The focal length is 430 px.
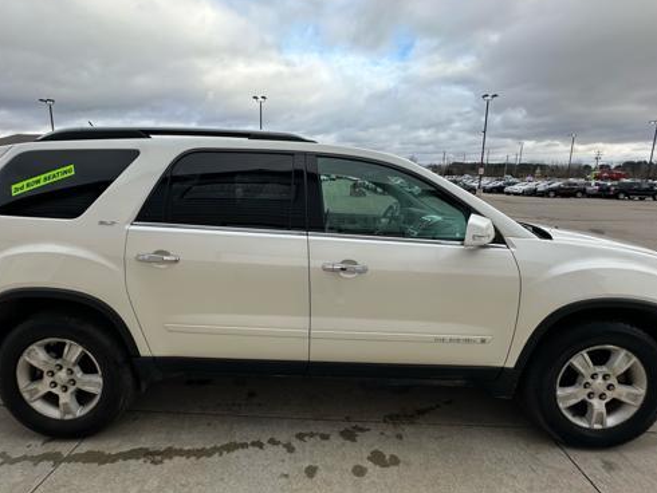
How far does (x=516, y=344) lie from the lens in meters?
2.62

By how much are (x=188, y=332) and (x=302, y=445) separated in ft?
3.25

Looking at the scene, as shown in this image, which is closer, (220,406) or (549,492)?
(549,492)

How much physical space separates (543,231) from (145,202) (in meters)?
2.58

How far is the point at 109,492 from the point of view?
7.41 feet

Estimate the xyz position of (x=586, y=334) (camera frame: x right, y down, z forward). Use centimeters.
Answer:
(151, 51, 261)

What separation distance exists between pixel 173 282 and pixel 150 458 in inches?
41.3

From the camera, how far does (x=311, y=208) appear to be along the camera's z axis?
101 inches

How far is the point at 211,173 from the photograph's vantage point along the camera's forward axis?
259 cm

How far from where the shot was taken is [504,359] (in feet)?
8.68

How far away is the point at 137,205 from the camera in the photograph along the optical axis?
2.51 metres

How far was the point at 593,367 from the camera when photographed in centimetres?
270

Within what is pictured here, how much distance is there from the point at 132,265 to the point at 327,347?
48.7 inches

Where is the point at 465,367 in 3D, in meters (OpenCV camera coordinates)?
(0.83, 0.73, 2.66)

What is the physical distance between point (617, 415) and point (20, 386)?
12.1 ft

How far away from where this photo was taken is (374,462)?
2.57 meters

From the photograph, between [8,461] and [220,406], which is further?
[220,406]

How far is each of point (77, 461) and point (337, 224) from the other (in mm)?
2053

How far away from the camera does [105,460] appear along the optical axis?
2.49 m

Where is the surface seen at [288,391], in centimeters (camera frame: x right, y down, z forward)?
(-31, 111, 331)
